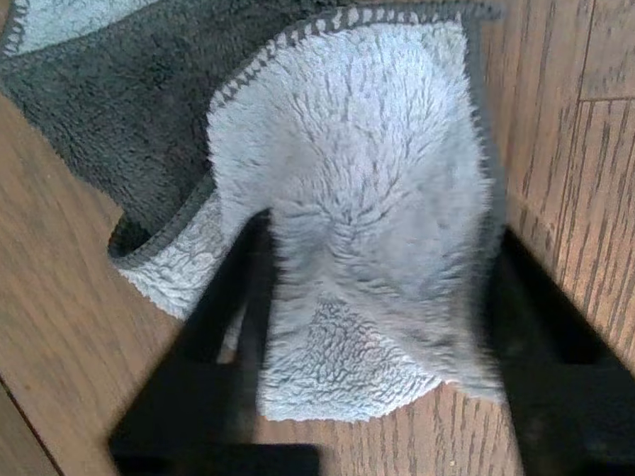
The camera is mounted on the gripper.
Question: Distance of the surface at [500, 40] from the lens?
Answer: About 11.7 cm.

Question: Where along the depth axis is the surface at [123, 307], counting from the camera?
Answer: Roughly 18.3 cm from the viewpoint.

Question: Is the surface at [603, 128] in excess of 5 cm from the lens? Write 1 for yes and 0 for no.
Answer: 1

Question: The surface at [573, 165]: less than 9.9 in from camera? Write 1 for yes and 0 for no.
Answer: 1

